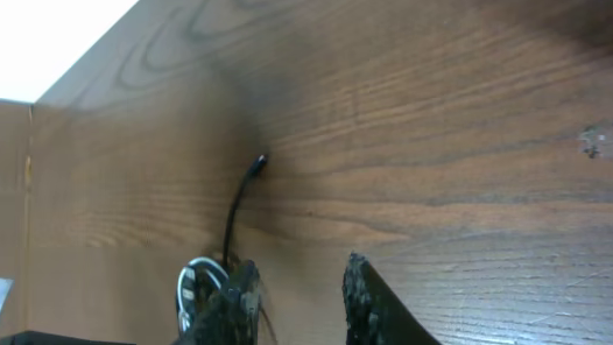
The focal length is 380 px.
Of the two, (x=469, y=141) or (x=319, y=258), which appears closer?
(x=469, y=141)

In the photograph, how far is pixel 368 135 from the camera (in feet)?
0.896

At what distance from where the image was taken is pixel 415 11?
252mm

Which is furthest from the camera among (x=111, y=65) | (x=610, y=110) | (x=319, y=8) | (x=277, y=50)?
(x=111, y=65)

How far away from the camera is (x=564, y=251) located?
0.197 meters

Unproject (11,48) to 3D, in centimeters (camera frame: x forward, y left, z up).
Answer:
(63.6, 52.5, 22.0)

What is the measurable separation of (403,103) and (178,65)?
0.305 meters

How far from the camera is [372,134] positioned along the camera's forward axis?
0.272 metres

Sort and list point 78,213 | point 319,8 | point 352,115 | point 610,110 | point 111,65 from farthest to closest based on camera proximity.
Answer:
point 78,213 > point 111,65 > point 319,8 > point 352,115 > point 610,110

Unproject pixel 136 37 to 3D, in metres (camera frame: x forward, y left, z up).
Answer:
(0.528, 0.246, 0.195)

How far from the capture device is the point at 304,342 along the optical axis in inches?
12.08

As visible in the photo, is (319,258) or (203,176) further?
(203,176)

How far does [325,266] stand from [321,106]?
0.125 metres

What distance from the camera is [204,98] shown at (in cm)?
41.1

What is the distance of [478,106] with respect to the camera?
0.225 meters

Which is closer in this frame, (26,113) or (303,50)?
(303,50)

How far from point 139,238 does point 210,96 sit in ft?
0.752

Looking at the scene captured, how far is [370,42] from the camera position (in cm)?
27.4

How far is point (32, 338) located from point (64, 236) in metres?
0.517

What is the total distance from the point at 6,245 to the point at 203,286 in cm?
75.3

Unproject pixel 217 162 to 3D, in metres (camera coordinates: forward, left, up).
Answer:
(0.391, 0.093, 0.011)

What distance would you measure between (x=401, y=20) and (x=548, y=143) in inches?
4.83

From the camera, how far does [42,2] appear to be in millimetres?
518
